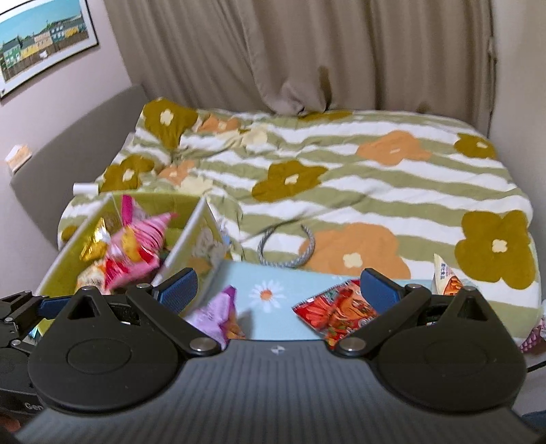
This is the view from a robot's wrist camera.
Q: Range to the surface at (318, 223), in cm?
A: roughly 69.5 cm
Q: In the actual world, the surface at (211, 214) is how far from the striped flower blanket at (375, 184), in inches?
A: roughly 21.7 in
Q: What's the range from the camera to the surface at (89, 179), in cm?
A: roughly 109.9 cm
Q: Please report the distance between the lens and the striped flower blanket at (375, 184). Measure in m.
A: roughly 0.745 m
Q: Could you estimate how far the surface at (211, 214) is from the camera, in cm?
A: roughly 38.2 cm
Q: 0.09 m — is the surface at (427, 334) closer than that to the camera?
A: yes
